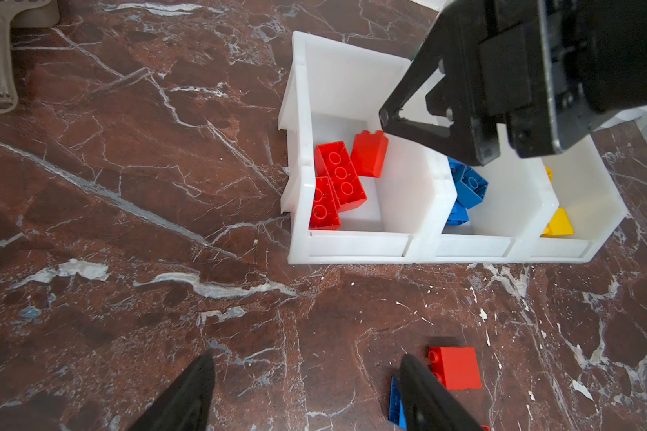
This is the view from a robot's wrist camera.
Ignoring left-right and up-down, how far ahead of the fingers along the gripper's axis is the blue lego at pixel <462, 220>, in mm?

~198 mm

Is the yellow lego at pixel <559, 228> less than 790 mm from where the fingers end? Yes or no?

Yes

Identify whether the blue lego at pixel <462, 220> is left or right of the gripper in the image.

Right

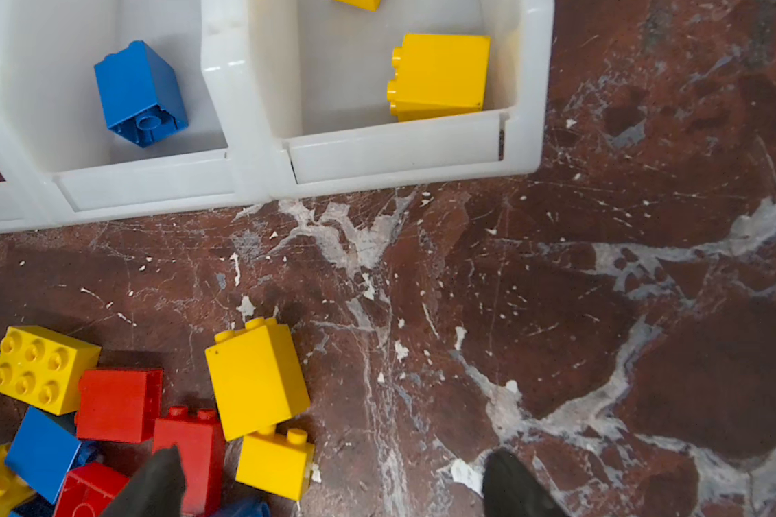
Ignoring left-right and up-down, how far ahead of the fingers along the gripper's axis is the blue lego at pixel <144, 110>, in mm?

~179 mm

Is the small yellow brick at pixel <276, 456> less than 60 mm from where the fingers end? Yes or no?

No

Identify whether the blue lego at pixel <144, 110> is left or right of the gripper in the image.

Left

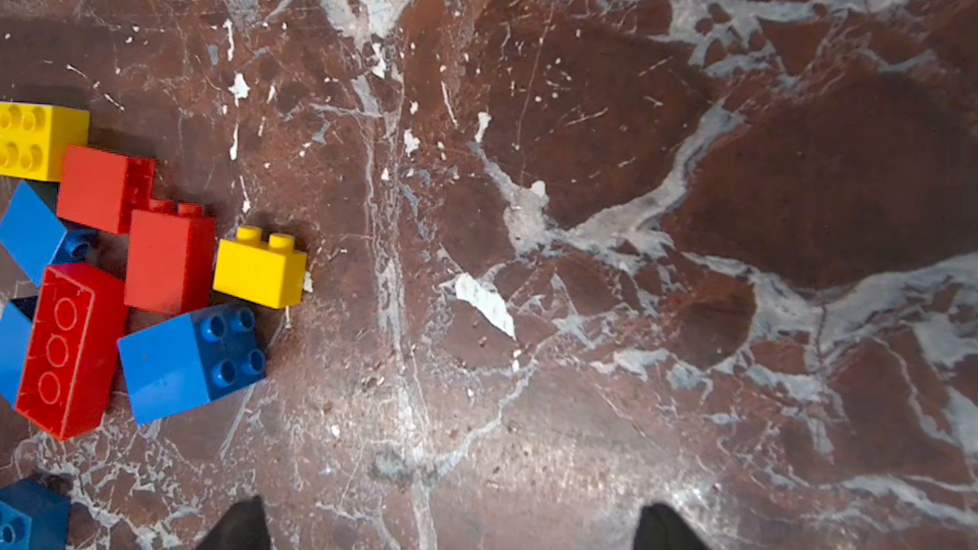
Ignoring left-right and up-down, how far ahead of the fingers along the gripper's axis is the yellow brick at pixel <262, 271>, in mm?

~129 mm

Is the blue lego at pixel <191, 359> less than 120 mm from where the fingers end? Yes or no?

No

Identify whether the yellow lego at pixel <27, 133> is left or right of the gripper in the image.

Left

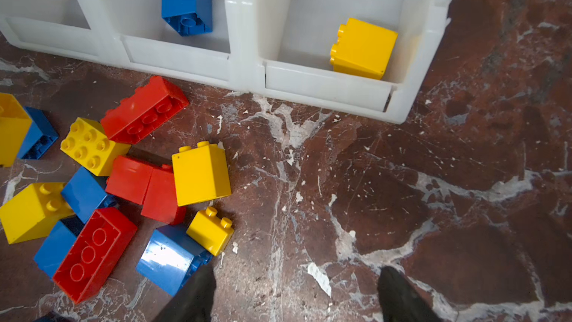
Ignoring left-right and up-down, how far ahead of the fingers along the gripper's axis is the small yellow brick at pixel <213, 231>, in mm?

~90 mm

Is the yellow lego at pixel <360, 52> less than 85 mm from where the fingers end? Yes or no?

No

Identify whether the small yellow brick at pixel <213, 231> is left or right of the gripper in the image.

Left

